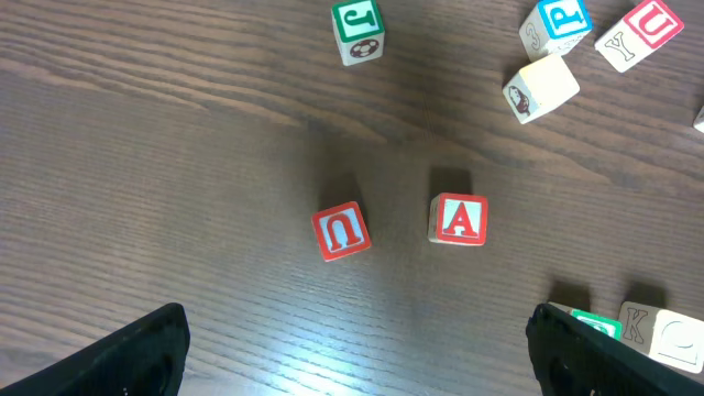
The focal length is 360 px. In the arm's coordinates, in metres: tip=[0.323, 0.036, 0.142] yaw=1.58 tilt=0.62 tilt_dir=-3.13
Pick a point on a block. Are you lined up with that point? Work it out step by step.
Block: pixel (358, 23)
Going straight down, the gripper lands at: (353, 285)
Error right in the image ≈ 0.002 m
Error up in the image ≈ 0.171 m
Image right, in the arm's axes = (cos(yaw), sin(yaw)) = (cos(1.58), sin(1.58)) = (-0.009, 1.000)
Image up, in the arm's axes = (-sin(yaw), cos(yaw)) = (-1.000, -0.009)
Move = error right * image right + error up * image up = 0.002 * (-0.009, 1.000) + 0.171 * (-1.000, -0.009) = (-0.171, 0.000) m
Goal = tip + move = (0.323, 0.036) + (-0.171, 0.000) = (0.152, 0.036) m
Distance to move = sqrt((-0.171)^2 + 0.000^2) = 0.171 m
Lined up (within 0.02 m)? 0.171 >= 0.02, so no
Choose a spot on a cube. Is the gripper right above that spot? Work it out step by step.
Cube: pixel (543, 84)
Going straight down, the gripper lands at: (353, 285)
Error right in the image ≈ 0.121 m
Error up in the image ≈ 0.128 m
Image right, in the arm's axes = (cos(yaw), sin(yaw)) = (cos(1.58), sin(1.58)) = (-0.009, 1.000)
Image up, in the arm's axes = (-sin(yaw), cos(yaw)) = (-1.000, -0.009)
Move = error right * image right + error up * image up = 0.121 * (-0.009, 1.000) + 0.128 * (-1.000, -0.009) = (-0.129, 0.120) m
Goal = tip + move = (0.323, 0.036) + (-0.129, 0.120) = (0.194, 0.156) m
Distance to move = sqrt((-0.129)^2 + 0.120^2) = 0.176 m
Lined up (within 0.02 m)? 0.176 >= 0.02, so no
